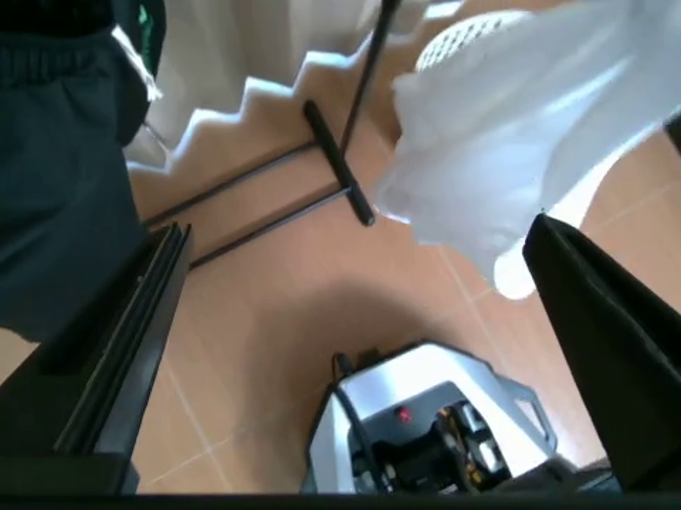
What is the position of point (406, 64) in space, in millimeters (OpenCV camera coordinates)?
(200, -588, 1430)

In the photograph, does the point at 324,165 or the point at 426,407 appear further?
the point at 324,165

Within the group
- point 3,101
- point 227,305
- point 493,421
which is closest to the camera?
point 3,101

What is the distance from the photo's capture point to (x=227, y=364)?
4.093 feet

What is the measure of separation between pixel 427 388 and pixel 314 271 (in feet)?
1.505

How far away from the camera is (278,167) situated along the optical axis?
4.400 ft

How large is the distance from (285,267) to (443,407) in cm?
55.7

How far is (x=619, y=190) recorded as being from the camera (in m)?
1.455

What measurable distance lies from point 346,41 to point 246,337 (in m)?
0.866

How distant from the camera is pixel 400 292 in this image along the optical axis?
132.7 centimetres

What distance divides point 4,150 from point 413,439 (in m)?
0.949

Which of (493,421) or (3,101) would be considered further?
(493,421)

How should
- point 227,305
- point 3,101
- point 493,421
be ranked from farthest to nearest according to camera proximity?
point 227,305, point 493,421, point 3,101

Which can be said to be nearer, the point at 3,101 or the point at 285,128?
the point at 3,101

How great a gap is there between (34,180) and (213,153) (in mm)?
1027

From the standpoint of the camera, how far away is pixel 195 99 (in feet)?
3.850

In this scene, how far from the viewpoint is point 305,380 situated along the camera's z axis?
4.141 feet

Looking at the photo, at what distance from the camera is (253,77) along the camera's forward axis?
1267 mm

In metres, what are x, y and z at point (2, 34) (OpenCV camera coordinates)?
(-0.220, -0.144, 0.291)

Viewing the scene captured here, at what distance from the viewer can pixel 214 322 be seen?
126.0 cm

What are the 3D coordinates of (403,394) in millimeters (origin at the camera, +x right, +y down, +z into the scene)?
(137, 308, 1026)

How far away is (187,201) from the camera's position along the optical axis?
50.43 inches

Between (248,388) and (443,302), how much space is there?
1.949 feet
